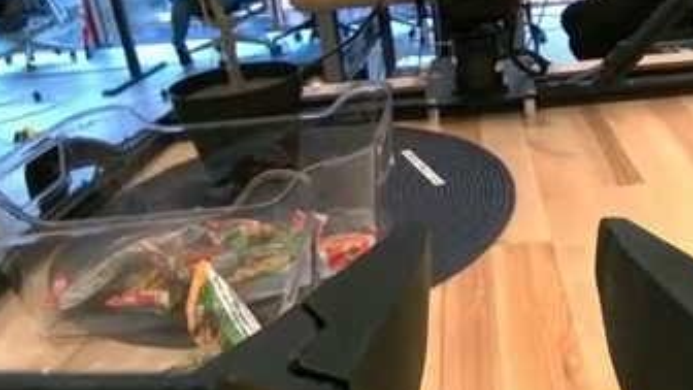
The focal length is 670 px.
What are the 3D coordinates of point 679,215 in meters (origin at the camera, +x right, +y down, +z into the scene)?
(0.247, 0.017, 0.467)

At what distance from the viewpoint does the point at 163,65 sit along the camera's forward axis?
185.15 inches

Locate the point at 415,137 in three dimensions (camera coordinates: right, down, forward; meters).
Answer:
(0.074, -0.061, 0.701)

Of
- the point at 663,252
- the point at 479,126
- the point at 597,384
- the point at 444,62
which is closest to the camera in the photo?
the point at 663,252

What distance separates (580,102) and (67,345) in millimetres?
543

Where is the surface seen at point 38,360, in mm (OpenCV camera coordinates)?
(-184, 99, 451)

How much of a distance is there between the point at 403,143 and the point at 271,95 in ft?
0.51

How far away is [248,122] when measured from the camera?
0.59 metres

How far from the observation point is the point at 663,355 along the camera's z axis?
0.08m

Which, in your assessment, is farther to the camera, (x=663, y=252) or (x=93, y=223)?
(x=93, y=223)

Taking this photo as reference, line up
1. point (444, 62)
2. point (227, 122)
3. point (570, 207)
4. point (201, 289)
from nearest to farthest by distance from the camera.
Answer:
point (201, 289), point (570, 207), point (227, 122), point (444, 62)

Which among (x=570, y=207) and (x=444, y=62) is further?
(x=444, y=62)

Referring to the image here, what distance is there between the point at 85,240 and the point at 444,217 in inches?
9.85

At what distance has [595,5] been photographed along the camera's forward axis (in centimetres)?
183.5

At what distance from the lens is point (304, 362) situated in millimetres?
65

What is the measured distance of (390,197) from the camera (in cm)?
57.7

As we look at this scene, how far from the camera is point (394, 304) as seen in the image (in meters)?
0.08

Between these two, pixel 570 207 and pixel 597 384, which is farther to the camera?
pixel 570 207

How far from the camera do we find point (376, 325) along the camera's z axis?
0.234 feet

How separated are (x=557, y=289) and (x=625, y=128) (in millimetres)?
290

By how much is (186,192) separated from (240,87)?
0.352 feet

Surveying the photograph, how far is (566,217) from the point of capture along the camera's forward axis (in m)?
0.49

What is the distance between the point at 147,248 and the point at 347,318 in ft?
1.18
